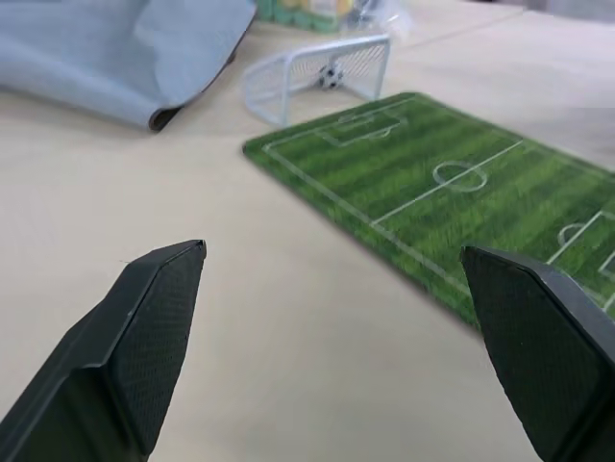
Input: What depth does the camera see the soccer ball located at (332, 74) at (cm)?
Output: The soccer ball located at (332, 74) sits about 35.5 centimetres away.
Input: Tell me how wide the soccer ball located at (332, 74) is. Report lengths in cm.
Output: Somewhere near 2.3 centimetres.
